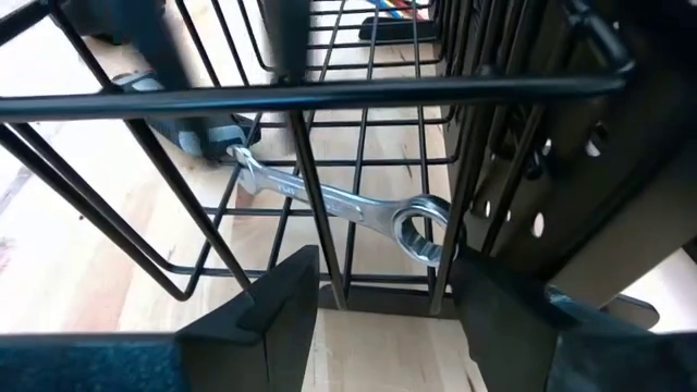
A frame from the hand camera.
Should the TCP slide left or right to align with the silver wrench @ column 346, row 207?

left

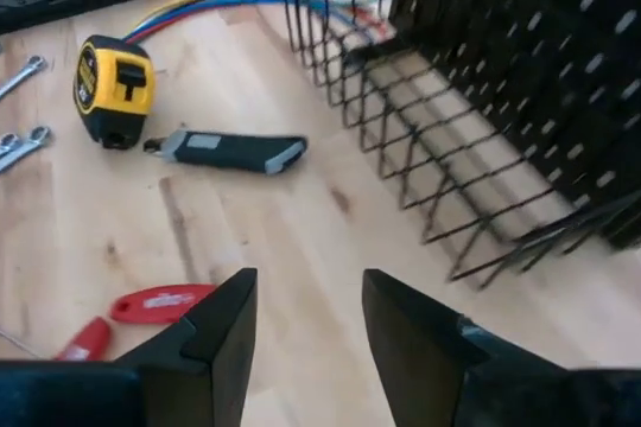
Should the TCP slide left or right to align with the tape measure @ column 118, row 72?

left

